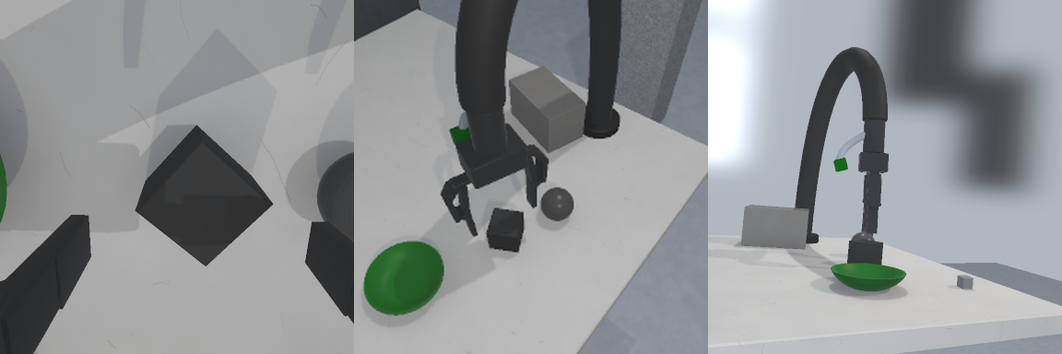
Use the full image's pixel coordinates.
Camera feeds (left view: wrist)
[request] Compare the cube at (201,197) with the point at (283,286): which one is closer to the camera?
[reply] Between the point at (283,286) and the cube at (201,197), the nearer to the camera turns out to be the cube at (201,197).
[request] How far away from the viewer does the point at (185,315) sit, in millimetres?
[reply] The distance from the camera to the point at (185,315) is 226 mm.
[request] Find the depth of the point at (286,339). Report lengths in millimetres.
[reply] Relative to the camera, the point at (286,339) sits at a depth of 233 mm.
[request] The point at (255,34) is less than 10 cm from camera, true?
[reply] nope
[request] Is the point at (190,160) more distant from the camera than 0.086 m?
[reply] yep
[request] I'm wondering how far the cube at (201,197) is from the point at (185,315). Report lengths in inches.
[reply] Measured in 3D, the distance from the point at (185,315) to the cube at (201,197) is 5.1 in.
